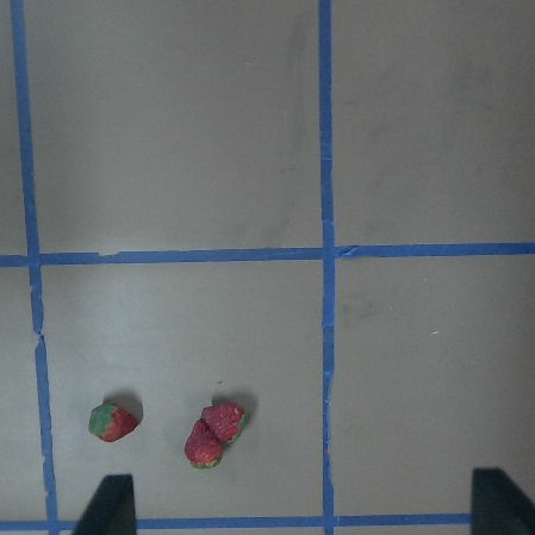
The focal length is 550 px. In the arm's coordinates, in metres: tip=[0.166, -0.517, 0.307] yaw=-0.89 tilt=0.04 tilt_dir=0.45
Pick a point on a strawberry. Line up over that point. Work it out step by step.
Strawberry: pixel (111, 421)
Where the gripper would land: (272, 331)
Gap right in the image ~ -0.132 m
Gap up in the image ~ -0.068 m
Image right, in the arm's axes = (cos(yaw), sin(yaw)) = (cos(-0.89), sin(-0.89)) = (0.629, -0.777)
Image up, in the arm's axes = (-sin(yaw), cos(yaw)) = (0.777, 0.629)
Move = gap right * image right + gap up * image up = -0.132 * (0.629, -0.777) + (-0.068) * (0.777, 0.629) = (-0.136, 0.060) m
New position = tip + move = (0.166, -0.517) + (-0.136, 0.060) = (0.030, -0.457) m
Distance to move = sqrt((-0.136)**2 + 0.060**2) = 0.149 m
Lined up already (within 0.02 m)? 0.149 >= 0.02, so no
